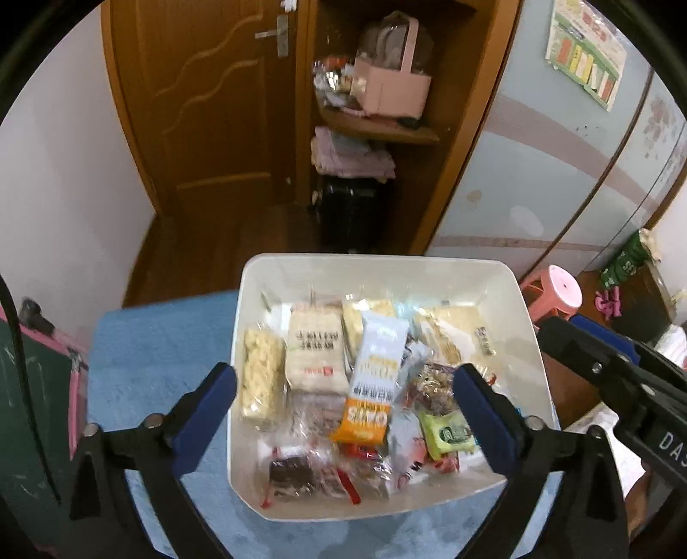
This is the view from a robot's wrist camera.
the pale rice cracker pack near <315, 353> physical width: 5.8 cm.
the pale rice cracker pack near <315, 353> depth estimate: 25.1 cm.
less depth (the blue fuzzy cloth near <158, 339> vs the white plastic bin near <530, 339>): The white plastic bin.
